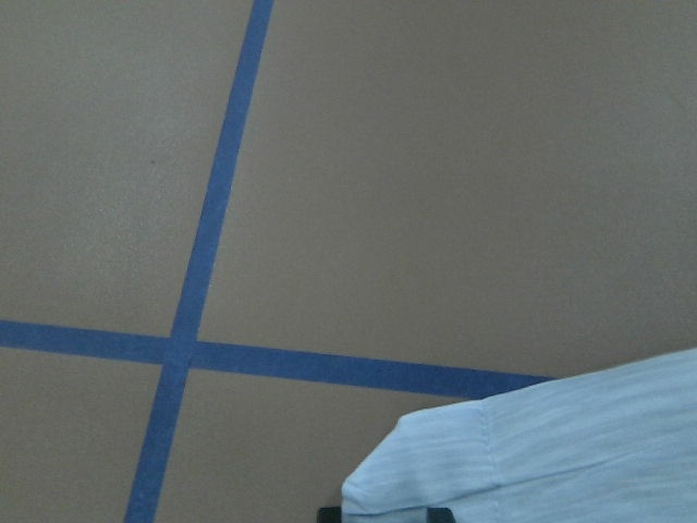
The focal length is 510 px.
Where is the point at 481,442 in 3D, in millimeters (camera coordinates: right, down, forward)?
(42, 57, 161)

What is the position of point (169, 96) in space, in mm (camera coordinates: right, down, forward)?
(-81, -76, 228)

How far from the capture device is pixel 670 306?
0.175 m

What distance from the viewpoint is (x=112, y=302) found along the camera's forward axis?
193 mm

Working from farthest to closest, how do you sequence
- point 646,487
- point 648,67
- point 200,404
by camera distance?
point 648,67
point 200,404
point 646,487

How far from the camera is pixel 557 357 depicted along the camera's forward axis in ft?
0.564

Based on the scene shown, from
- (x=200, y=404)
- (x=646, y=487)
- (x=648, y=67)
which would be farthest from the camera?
(x=648, y=67)

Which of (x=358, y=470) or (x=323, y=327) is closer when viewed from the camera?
(x=358, y=470)

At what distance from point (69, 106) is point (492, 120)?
7.44 inches

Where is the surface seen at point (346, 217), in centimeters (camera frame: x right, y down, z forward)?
(-0.1, -1.8, 19.8)

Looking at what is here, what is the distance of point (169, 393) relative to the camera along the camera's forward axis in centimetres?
17.8

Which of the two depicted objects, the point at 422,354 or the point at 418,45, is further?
the point at 418,45

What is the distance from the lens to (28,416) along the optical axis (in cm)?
18.0

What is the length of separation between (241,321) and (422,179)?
0.293ft

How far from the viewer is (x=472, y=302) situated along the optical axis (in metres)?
0.181

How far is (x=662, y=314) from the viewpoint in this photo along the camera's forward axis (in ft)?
0.571

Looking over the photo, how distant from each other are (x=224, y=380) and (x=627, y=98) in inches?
7.66

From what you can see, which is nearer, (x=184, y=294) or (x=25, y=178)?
(x=184, y=294)

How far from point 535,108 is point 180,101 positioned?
0.154 m

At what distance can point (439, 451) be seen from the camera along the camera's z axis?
6.33 inches

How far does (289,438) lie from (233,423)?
0.020 m

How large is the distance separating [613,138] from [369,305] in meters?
0.119

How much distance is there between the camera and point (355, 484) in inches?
6.18
